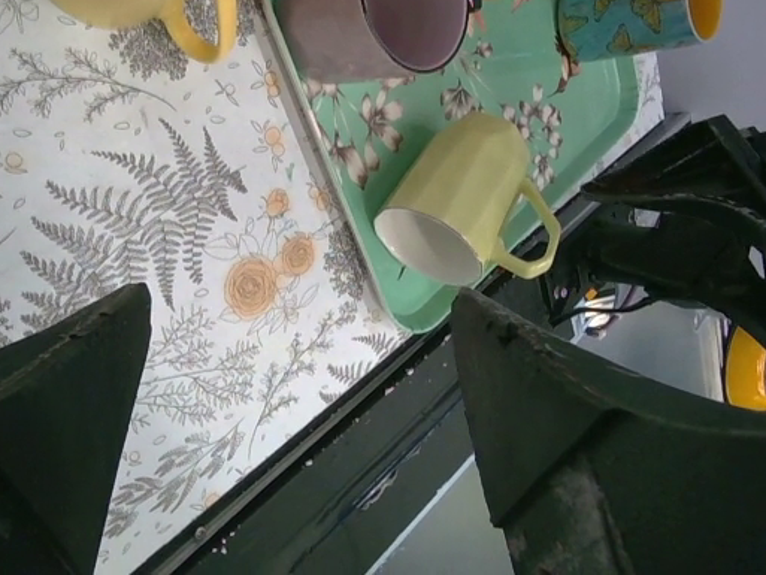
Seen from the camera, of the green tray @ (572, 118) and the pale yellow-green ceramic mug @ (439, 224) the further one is the green tray.
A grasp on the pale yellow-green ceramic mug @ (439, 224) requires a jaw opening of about 11.4 cm.
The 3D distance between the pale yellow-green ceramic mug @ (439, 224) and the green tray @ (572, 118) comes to 30.9 cm.
